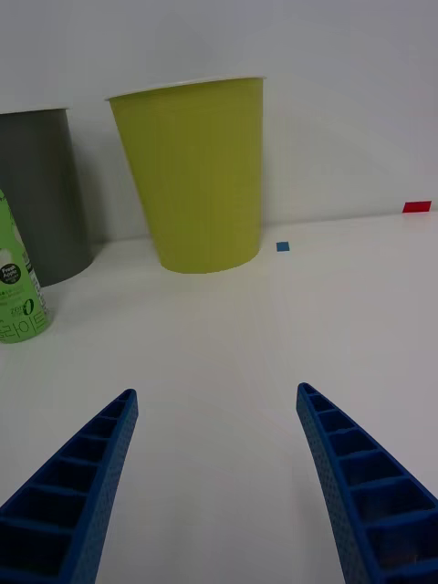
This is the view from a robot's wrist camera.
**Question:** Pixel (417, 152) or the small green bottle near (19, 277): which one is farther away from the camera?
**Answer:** pixel (417, 152)

